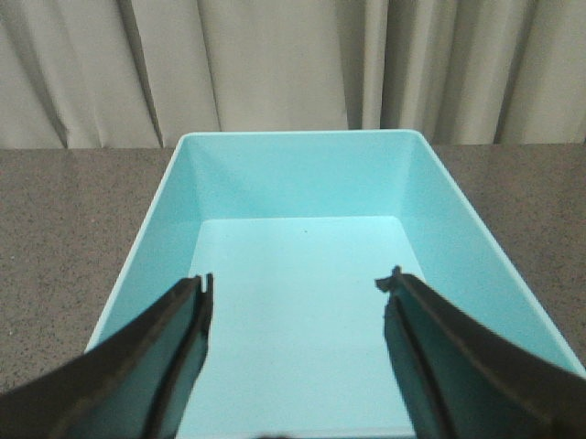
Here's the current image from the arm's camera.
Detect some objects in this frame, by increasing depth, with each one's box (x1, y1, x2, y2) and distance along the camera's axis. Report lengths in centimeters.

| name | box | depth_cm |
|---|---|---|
| light blue plastic bin | [89, 130, 584, 439] | 47.9 |
| beige curtain | [0, 0, 586, 148] | 60.8 |

